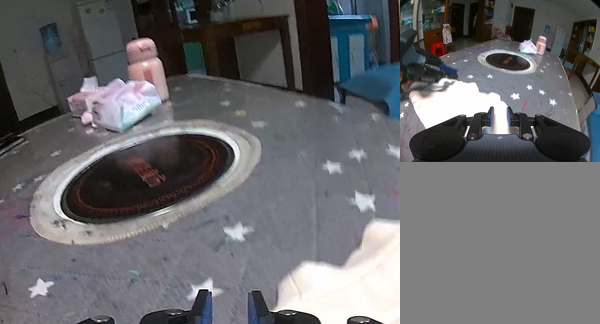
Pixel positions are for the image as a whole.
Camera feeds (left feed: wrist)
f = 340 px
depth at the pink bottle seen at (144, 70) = 0.72m
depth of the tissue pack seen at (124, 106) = 0.61m
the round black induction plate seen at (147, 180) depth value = 0.42m
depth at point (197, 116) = 0.60m
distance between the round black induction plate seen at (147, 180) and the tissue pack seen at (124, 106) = 0.25m
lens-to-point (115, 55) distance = 4.27m
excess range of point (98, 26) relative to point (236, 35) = 1.83m
